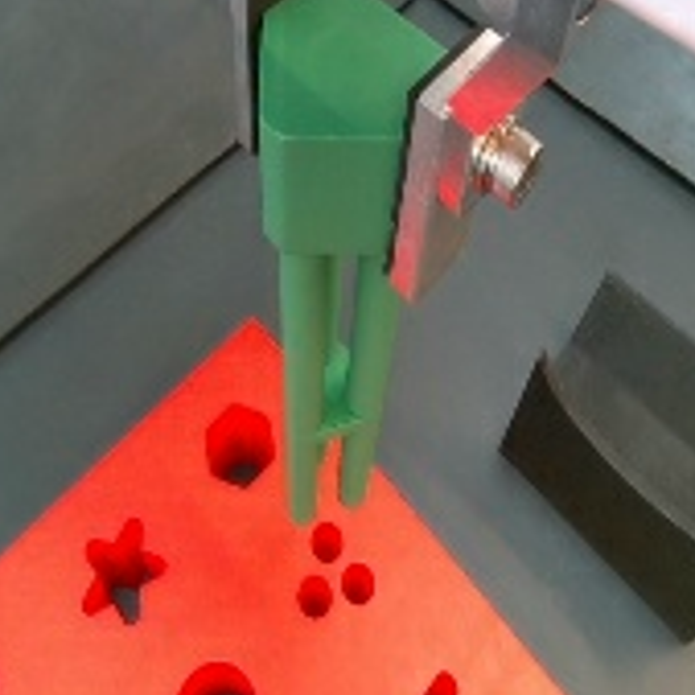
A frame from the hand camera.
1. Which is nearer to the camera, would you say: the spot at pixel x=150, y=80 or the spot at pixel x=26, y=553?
spot at pixel x=26, y=553
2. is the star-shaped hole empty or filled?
Empty
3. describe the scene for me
A gripper is holding a green piece with long round prongs above a red board. The board has holes of different shapes, including a star, a hexagon and a group of three round ones. A dark piece with a curved surface sits off to the right on a grey surface.
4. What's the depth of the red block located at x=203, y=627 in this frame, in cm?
27.8
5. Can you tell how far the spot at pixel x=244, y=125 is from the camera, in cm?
15.1
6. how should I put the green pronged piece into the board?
Keep it upright, line its prongs up with the cluster of three round holes, then lower it gently straight down.
